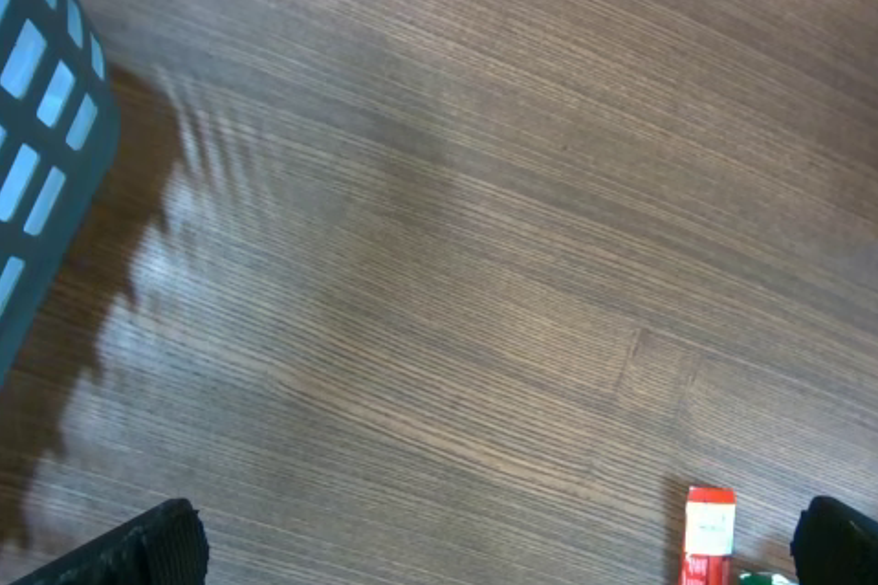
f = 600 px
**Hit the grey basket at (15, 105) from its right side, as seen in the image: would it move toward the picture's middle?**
no

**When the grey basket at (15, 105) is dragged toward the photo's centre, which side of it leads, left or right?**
right

